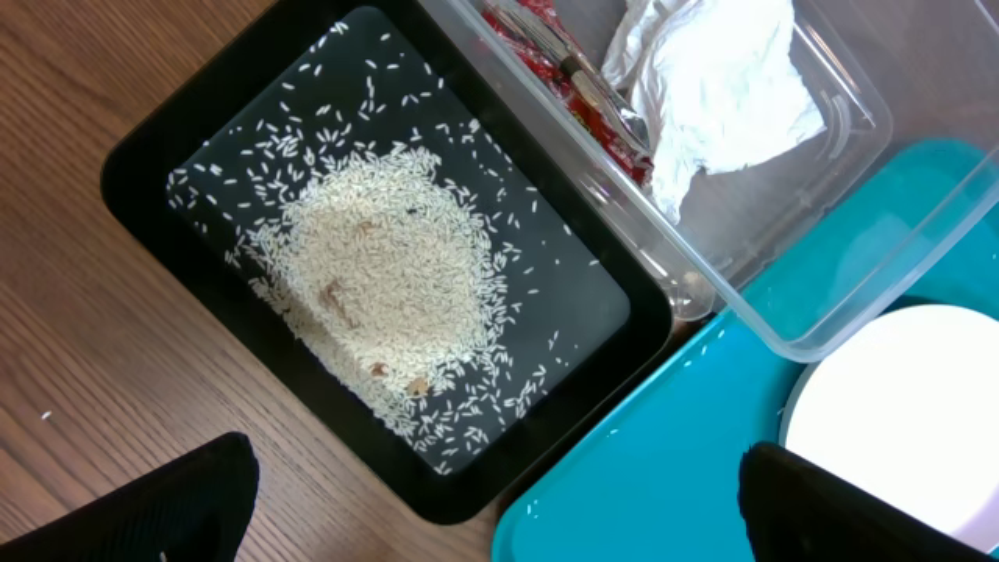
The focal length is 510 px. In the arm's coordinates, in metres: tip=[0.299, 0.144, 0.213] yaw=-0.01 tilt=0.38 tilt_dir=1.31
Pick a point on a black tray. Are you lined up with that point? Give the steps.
Black tray: at (203, 110)
Spot straight below the gripper: (463, 307)
Error right in the picture ≈ -0.141 m
Error up in the picture ≈ 0.110 m
Picture right, in the arm's axes = (cos(yaw), sin(yaw)) = (cos(-0.01), sin(-0.01)) = (1.000, -0.010)
Picture up, in the arm's axes = (-sin(yaw), cos(yaw)) = (0.010, 1.000)
Move = error right · picture right + error up · picture up = -0.141 · (1.000, -0.010) + 0.110 · (0.010, 1.000) = (-0.140, 0.111) m
New position = tip + move = (0.299, 0.144) + (-0.140, 0.111) = (0.159, 0.255) m
Length of the move = √((-0.140)² + 0.111²) = 0.179 m
Lined up (within 0.02 m)? 0.179 ≥ 0.02, so no
